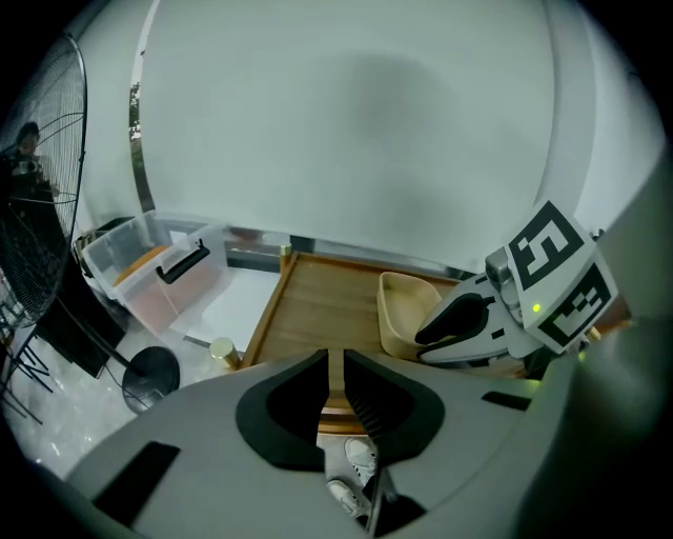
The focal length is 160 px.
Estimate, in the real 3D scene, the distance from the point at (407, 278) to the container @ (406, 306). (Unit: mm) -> Approximately 60 mm.
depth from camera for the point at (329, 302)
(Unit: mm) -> Approximately 271 mm.
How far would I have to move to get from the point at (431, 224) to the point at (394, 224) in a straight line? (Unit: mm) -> Approximately 130 mm.
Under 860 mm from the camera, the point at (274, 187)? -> Yes.
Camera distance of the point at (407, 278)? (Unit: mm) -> Approximately 313 mm.
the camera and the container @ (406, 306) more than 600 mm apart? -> No.
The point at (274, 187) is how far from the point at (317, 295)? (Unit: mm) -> Approximately 390 mm.
